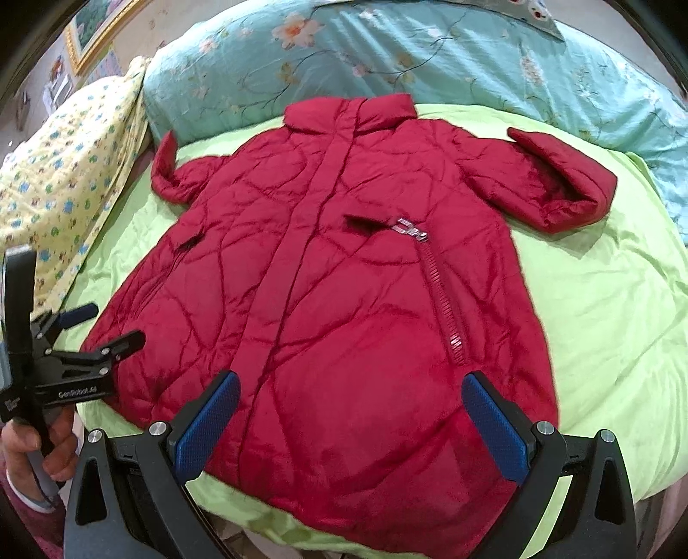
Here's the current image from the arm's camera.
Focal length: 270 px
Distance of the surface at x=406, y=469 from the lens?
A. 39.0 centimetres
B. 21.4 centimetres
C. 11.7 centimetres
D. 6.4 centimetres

C

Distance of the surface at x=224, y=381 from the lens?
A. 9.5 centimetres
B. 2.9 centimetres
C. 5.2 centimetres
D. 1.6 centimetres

A

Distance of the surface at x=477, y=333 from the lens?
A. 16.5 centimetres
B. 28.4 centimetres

A

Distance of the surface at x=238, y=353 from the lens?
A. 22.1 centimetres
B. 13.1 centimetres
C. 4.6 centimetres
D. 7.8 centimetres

A

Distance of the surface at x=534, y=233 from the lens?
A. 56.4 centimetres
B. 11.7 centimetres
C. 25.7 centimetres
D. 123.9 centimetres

C

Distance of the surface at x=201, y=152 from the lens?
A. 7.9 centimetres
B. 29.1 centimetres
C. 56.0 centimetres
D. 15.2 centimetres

C

